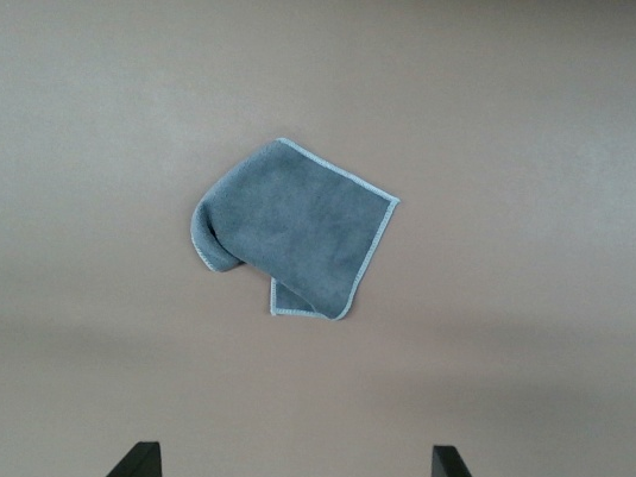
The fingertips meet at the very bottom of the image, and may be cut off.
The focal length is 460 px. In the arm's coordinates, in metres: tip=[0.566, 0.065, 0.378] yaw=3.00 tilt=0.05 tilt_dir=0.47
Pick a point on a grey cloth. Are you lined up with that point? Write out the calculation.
Grey cloth: pixel (289, 214)
Where the gripper would land: (332, 292)
Error right in the image ≈ -0.047 m
Error up in the image ≈ 0.088 m
Image right, in the arm's axes = (cos(yaw), sin(yaw)) = (cos(3.00), sin(3.00)) = (-0.990, 0.141)
Image up, in the arm's axes = (-sin(yaw), cos(yaw)) = (-0.141, -0.990)
Move = error right · image right + error up · image up = -0.047 · (-0.990, 0.141) + 0.088 · (-0.141, -0.990) = (0.034, -0.094) m
Target = tip + move = (0.566, 0.065) + (0.034, -0.094) = (0.600, -0.029) m
Length of the move = √(0.034² + (-0.094)²) = 0.100 m
Lined up (within 0.02 m)? 0.100 ≥ 0.02, so no
